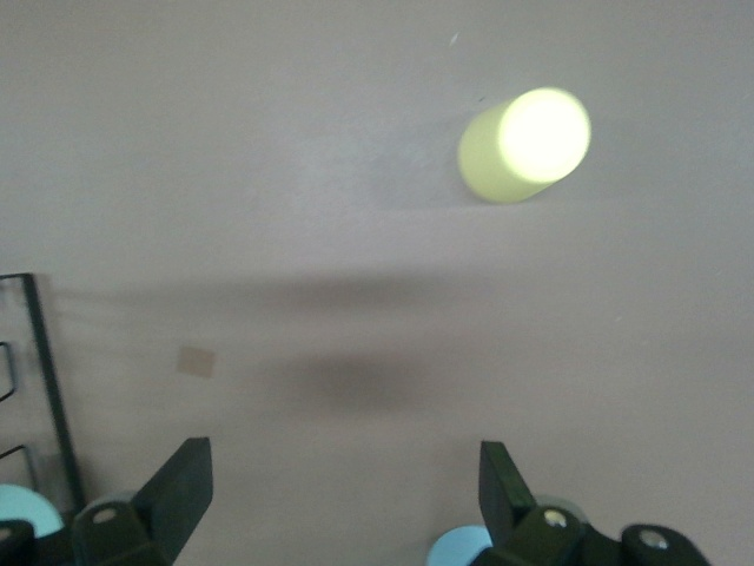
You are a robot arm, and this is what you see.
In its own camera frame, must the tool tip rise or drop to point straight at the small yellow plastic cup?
up

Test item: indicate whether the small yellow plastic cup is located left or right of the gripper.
right

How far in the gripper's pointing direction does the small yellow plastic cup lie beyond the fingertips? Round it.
13 cm

